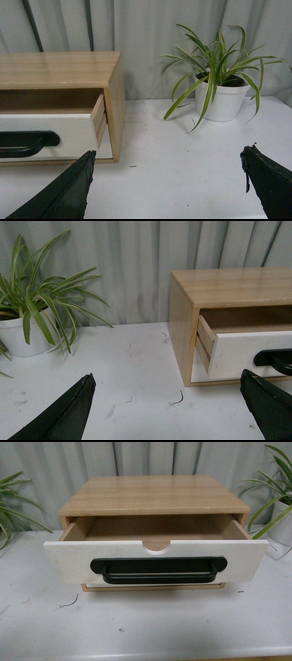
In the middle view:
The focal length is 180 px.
The z-distance from the camera to the drawer seen at x=246, y=355 is 10.3 inches.
The distance from the camera to the spot at pixel x=103, y=268 is 22.6 inches.
Measured point to point, the potted spider plant seen at x=32, y=312 and the spot at pixel x=258, y=406 are 19.8 inches apart.
The camera is separated from the potted spider plant seen at x=32, y=312 by 17.7 inches.
From the viewpoint of this photo, the spot at pixel x=261, y=376 is 11.3 inches away.
The drawer seen at x=246, y=355 and the spot at pixel x=74, y=281 are 20.3 inches apart.
As for the spot at pixel x=268, y=341 and the spot at pixel x=105, y=316, the farther away is the spot at pixel x=105, y=316.
The estimated depth of the spot at pixel x=74, y=281 from the camera is 22.3 inches.
